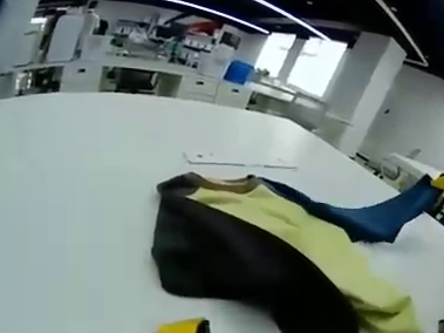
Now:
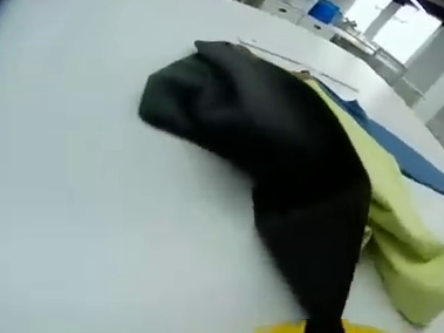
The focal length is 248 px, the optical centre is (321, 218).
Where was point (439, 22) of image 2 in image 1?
[345, 46]
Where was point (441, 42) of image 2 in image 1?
[351, 65]
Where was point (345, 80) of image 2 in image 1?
[282, 161]
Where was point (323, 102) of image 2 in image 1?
[303, 256]
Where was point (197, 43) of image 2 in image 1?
[164, 190]
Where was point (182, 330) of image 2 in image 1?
out of view
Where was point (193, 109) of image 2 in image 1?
[207, 274]
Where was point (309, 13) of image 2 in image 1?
[225, 78]
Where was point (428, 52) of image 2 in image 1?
[342, 78]
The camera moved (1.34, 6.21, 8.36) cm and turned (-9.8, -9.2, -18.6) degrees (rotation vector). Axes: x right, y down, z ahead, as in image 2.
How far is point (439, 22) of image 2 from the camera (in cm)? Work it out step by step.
Same point in image 1: (345, 46)
Lens distortion: too large to triangulate
Depth ~ 380.5 cm
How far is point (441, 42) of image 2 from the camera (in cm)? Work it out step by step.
Same point in image 1: (351, 65)
Lens distortion: too large to triangulate
Depth ~ 322.4 cm
